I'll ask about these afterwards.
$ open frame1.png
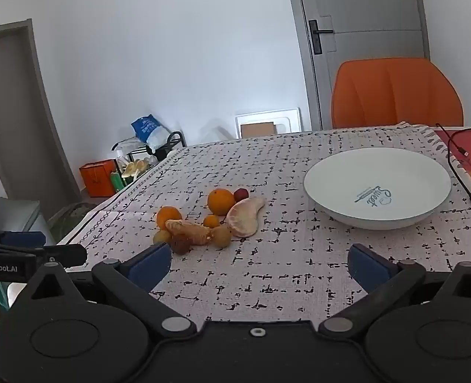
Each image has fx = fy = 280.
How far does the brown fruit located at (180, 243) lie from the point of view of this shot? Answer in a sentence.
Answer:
The distance between the lens and the brown fruit located at (180, 243) is 34.3 cm.
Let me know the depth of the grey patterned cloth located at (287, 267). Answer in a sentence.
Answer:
The grey patterned cloth located at (287, 267) sits 28.3 cm from the camera.
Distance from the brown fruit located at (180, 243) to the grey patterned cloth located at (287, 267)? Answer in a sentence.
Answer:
The vector from the grey patterned cloth located at (287, 267) to the brown fruit located at (180, 243) has a length of 13.9 cm.
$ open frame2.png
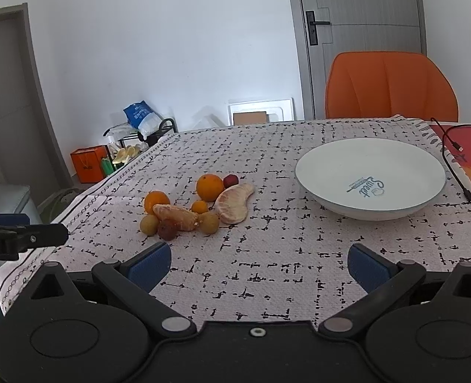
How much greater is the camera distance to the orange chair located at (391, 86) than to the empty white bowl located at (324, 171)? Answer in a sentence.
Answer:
With the empty white bowl located at (324, 171) set to zero depth, the orange chair located at (391, 86) sits at 38.5 cm.
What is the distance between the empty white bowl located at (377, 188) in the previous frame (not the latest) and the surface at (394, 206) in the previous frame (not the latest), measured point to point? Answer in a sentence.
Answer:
Taking depth into account, the empty white bowl located at (377, 188) in the previous frame (not the latest) and the surface at (394, 206) in the previous frame (not the latest) are 5.2 cm apart.
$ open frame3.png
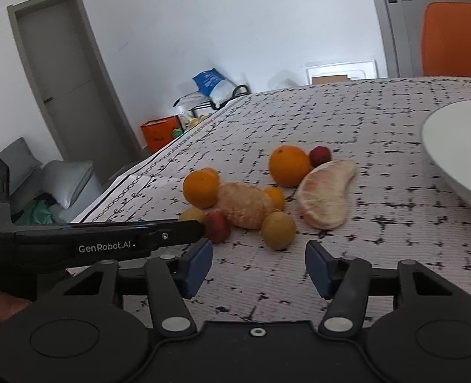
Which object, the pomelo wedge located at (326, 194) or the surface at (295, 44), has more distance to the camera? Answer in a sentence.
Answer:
For the pomelo wedge located at (326, 194) versus the surface at (295, 44), the deeper object is the surface at (295, 44).
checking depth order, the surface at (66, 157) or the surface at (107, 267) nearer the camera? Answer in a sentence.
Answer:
In the comparison between the surface at (66, 157) and the surface at (107, 267), the closer to the camera is the surface at (107, 267).
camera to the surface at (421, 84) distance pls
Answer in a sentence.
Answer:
The surface at (421, 84) lies at roughly 38.1 cm from the camera.
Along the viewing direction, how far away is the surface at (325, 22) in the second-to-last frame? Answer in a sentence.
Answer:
Seen from the camera, the surface at (325, 22) in the second-to-last frame lies at a depth of 143.7 cm.
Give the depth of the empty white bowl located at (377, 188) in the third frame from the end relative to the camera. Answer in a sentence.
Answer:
Measured from the camera, the empty white bowl located at (377, 188) in the third frame from the end is 36.2 cm away.
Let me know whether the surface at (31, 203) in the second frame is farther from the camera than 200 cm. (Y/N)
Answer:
N
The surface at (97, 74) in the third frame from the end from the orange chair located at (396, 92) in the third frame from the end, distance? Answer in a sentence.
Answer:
The orange chair located at (396, 92) in the third frame from the end lies at a distance from the surface at (97, 74) in the third frame from the end of about 229.9 cm.
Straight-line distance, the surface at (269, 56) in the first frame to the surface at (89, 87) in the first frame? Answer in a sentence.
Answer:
A string stretched from the surface at (269, 56) in the first frame to the surface at (89, 87) in the first frame would measure 164.2 cm.
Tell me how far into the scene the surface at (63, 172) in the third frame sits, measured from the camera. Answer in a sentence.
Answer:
The surface at (63, 172) in the third frame appears at a camera distance of 144.0 cm.
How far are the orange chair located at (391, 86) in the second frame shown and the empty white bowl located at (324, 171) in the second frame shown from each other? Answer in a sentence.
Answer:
Going straight from the orange chair located at (391, 86) in the second frame shown to the empty white bowl located at (324, 171) in the second frame shown covers 63.4 cm.
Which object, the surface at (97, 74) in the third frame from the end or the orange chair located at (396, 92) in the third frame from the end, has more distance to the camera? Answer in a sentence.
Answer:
Looking at the surface at (97, 74) in the third frame from the end and the orange chair located at (396, 92) in the third frame from the end, the one further back is the surface at (97, 74) in the third frame from the end.
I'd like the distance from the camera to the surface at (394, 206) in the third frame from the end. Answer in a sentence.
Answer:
The surface at (394, 206) in the third frame from the end has a depth from the camera of 31.5 cm.
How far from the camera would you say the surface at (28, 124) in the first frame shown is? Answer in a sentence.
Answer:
Seen from the camera, the surface at (28, 124) in the first frame shown lies at a depth of 204.3 cm.
